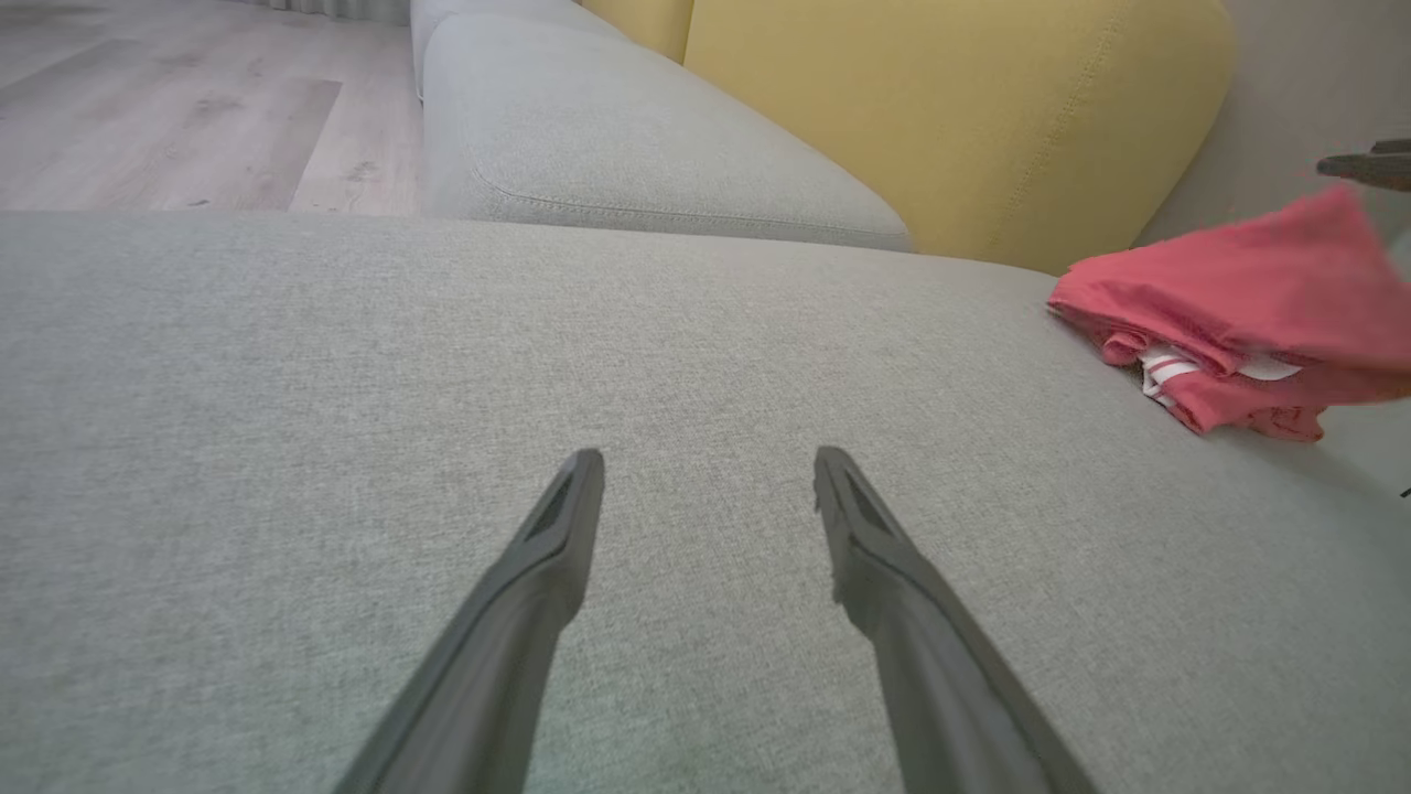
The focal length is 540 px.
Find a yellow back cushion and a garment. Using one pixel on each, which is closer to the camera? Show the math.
Yellow back cushion: at (938, 110), depth ≈ 69.2 cm
Garment: at (1245, 319), depth ≈ 30.8 cm
Depths: 30.8 < 69.2
Closer to the camera: garment
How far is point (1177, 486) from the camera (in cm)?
25.7
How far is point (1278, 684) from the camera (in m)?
0.186
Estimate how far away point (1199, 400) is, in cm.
31.2
